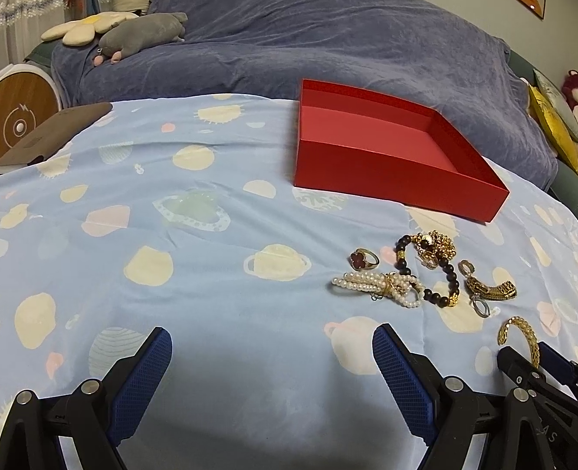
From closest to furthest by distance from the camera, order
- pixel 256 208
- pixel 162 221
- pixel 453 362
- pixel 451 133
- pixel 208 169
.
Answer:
pixel 453 362, pixel 162 221, pixel 256 208, pixel 208 169, pixel 451 133

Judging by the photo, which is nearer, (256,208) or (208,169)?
(256,208)

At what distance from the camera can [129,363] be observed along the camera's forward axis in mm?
75

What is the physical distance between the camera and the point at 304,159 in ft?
0.75

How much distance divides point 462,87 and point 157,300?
1349 millimetres

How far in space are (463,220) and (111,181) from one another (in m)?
0.38

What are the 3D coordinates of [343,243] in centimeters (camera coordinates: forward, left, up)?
(20.6, -4.3, -0.6)

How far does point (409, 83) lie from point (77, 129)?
96.5 centimetres

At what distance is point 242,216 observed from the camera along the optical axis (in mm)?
212

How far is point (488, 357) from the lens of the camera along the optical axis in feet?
0.48

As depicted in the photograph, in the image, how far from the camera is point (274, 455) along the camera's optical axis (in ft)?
0.32

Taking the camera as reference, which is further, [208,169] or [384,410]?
[208,169]

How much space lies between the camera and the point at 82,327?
12.3cm

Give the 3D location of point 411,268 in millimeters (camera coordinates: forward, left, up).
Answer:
(198, -98, -25)

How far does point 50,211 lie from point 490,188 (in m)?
0.45

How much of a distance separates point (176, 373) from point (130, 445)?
0.05m

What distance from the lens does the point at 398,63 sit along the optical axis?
928 mm

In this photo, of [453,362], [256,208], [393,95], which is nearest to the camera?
[453,362]

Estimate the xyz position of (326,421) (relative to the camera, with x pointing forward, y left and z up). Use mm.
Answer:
(114, -21, -95)

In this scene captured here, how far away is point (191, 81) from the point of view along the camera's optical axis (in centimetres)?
75.6

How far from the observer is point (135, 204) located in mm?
209

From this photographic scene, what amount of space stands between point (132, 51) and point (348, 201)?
112.5 centimetres

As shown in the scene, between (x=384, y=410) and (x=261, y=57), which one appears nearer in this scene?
(x=384, y=410)
